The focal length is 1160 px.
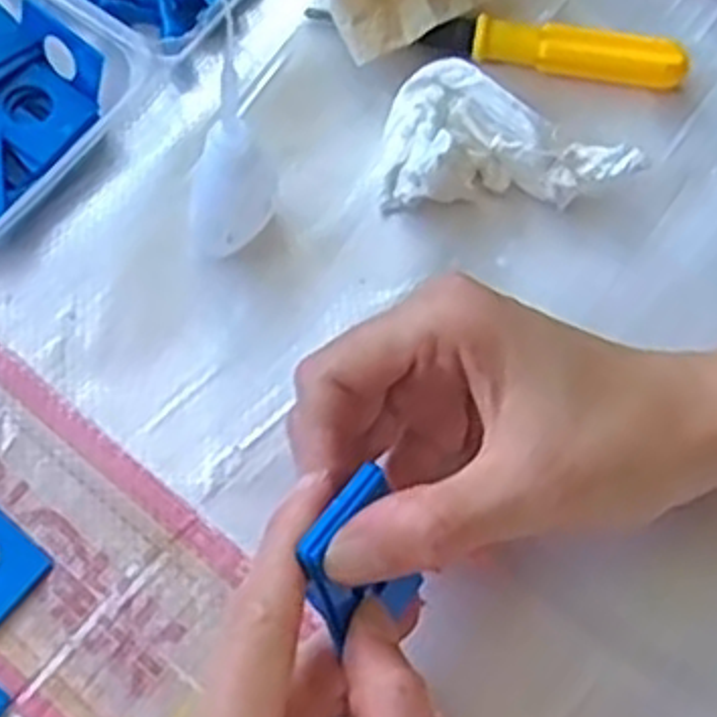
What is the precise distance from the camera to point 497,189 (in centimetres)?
41.8

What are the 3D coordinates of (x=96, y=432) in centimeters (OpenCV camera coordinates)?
(-8.4, 2.2, 38.0)

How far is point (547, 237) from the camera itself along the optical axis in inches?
16.43

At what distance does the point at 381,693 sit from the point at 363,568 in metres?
0.029

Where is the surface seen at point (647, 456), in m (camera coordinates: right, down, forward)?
(0.078, 0.025, 0.323)

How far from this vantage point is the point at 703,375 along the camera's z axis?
0.345 metres

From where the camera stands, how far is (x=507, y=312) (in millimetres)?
332

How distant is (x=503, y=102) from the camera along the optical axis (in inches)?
16.06

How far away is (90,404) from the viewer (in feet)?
1.262

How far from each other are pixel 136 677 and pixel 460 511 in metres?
0.118

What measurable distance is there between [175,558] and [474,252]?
0.145 m

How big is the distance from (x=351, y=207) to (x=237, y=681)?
0.189 metres

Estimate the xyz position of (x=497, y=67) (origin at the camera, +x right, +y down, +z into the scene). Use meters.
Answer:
(0.054, -0.113, 0.438)

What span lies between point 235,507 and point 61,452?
0.191 feet

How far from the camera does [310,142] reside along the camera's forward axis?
0.425 metres

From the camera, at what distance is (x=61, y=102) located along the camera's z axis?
414 mm

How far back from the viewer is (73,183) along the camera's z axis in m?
0.417
